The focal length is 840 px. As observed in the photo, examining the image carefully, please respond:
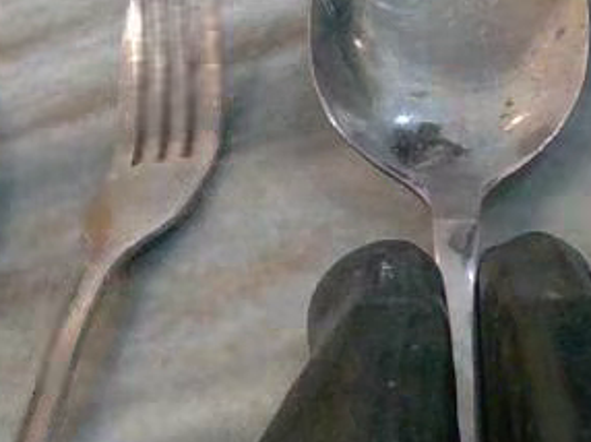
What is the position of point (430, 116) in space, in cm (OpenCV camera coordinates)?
(2.1, -1.6, 12.6)

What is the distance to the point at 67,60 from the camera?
0.578 feet

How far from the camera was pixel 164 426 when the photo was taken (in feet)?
0.353

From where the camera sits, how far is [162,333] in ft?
0.386

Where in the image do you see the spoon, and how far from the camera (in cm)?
[453, 13], 12.7 cm

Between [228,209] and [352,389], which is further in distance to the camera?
[228,209]

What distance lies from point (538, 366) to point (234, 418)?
41 mm

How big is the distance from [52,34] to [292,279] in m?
0.102

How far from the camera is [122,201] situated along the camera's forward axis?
133 millimetres

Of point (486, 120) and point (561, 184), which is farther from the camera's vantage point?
point (486, 120)

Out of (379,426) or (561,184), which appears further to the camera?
(561,184)

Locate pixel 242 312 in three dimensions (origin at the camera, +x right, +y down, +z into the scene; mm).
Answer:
(-7, 12, 113)

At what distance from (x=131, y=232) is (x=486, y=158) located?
0.054 m

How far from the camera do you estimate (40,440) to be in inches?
4.39

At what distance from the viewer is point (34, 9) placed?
199 mm

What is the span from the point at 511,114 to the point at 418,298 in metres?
0.044

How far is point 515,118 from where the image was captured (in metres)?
0.121

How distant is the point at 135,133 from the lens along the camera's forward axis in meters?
0.143
